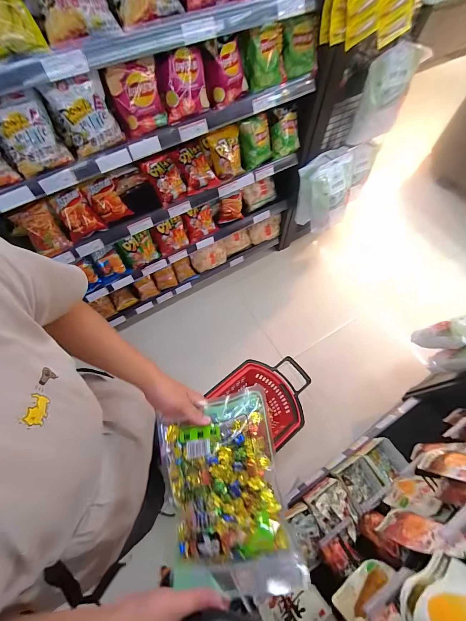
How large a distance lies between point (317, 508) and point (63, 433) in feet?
3.651

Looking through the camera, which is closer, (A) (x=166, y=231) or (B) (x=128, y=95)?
(B) (x=128, y=95)

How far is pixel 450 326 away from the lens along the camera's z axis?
46.40 inches

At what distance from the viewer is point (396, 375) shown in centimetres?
165.7

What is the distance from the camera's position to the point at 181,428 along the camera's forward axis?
474 millimetres

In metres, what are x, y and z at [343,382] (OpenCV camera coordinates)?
(0.670, 0.438, 1.692)

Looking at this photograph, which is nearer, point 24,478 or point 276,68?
point 24,478

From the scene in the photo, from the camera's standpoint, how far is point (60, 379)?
0.303 m

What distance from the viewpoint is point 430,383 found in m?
1.465

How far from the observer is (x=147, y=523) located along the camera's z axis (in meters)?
0.884

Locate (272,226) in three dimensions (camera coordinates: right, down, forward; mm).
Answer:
(249, -536, 1779)

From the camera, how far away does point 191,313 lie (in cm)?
179.8

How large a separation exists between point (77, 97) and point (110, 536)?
3.386 feet

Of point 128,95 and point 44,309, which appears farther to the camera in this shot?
point 128,95

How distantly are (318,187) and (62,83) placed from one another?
1.117 m

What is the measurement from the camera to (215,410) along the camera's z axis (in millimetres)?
466

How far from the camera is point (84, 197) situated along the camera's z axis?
3.543 feet

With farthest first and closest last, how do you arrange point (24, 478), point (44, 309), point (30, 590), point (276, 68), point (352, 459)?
point (352, 459) → point (276, 68) → point (30, 590) → point (44, 309) → point (24, 478)

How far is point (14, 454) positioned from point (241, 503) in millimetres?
311

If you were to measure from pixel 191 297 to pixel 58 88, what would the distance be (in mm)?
1184

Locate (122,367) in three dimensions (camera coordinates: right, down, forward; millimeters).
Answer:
(-190, 98, 478)

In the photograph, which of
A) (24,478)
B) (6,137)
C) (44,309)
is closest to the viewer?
(24,478)

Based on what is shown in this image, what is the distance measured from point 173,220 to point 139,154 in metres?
0.400
